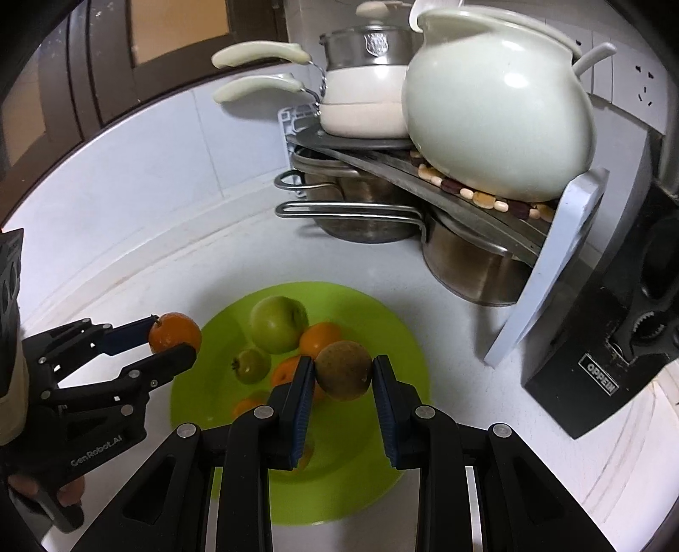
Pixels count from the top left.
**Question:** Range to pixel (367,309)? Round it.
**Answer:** 0.24 m

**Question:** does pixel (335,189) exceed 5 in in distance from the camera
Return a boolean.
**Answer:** True

